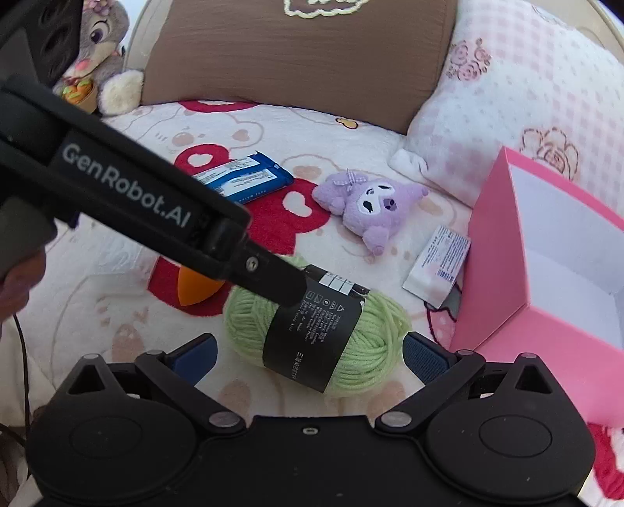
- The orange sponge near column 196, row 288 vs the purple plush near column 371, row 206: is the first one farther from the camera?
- No.
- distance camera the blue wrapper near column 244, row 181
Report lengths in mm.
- Roughly 284 millimetres.
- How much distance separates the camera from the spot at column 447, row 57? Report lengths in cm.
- Roughly 27.3 centimetres.
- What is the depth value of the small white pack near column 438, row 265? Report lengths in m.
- Roughly 0.229 metres.
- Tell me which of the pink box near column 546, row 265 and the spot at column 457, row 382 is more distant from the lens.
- The pink box near column 546, row 265.
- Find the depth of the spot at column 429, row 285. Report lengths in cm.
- Roughly 21.9 centimetres.
